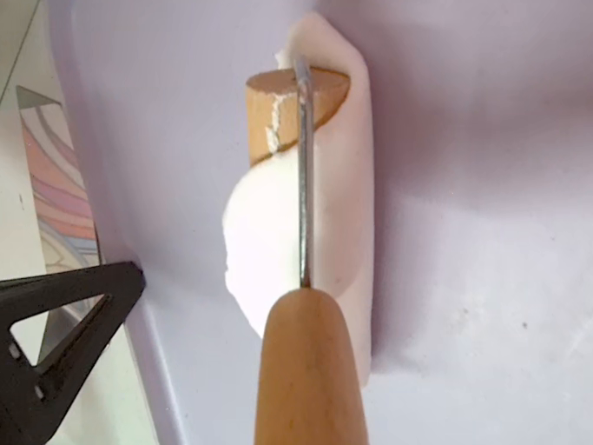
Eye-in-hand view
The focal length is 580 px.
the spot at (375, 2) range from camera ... 0.158 m
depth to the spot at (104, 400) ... 0.387 m
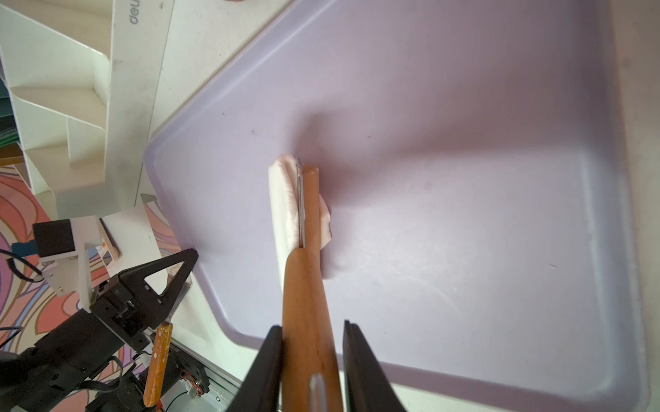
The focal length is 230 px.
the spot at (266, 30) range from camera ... 0.153 m
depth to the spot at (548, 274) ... 0.122 m
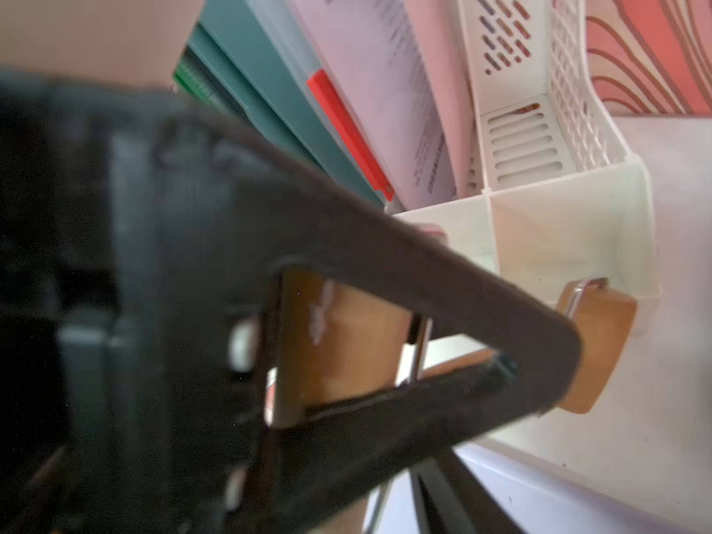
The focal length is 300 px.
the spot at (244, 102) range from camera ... 0.225 m
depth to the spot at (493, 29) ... 0.377 m
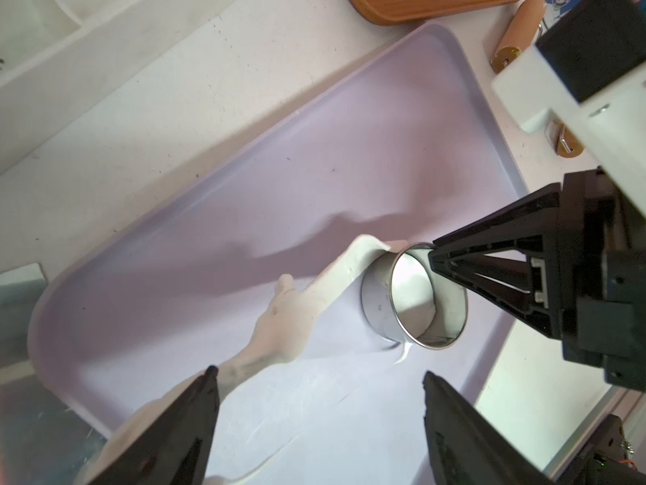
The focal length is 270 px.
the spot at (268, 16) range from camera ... 0.183 m
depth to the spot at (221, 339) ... 0.157 m
